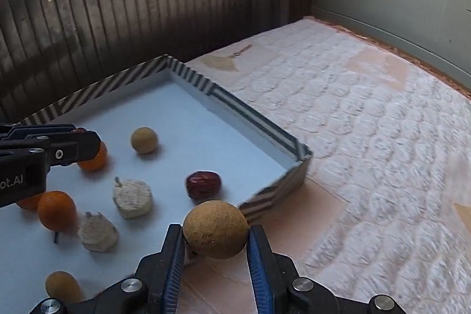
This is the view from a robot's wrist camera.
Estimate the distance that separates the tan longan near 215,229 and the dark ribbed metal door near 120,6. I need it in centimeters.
41.2 cm
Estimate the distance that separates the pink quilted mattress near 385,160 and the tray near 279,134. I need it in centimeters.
12.5 cm
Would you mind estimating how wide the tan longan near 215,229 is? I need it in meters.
0.029 m
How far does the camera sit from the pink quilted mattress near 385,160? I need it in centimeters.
23.8 cm
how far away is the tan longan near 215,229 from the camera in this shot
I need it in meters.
0.111 m
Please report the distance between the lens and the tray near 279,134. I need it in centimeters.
22.1 cm
